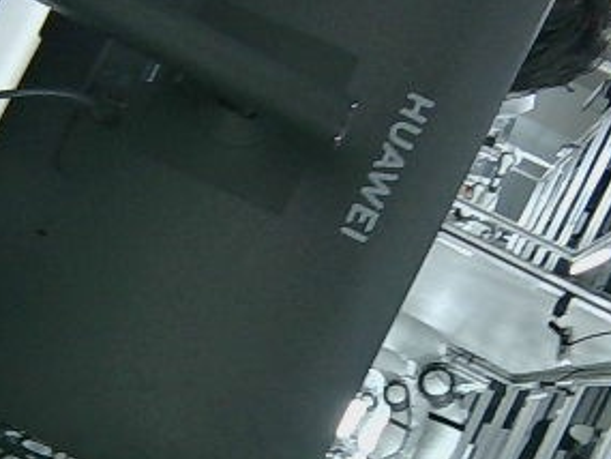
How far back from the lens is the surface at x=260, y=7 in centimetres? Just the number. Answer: 71.1
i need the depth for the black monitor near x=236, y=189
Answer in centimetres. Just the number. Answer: 68.2
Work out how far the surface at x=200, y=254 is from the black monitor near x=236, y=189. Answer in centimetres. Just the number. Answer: 5.0
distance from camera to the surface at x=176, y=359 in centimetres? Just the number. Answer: 66.5
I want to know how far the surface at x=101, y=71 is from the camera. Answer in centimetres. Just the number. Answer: 71.4
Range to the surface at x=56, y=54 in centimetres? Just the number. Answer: 72.5
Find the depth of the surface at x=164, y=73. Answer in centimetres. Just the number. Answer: 70.7
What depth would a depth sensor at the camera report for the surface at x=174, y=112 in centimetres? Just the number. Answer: 70.0
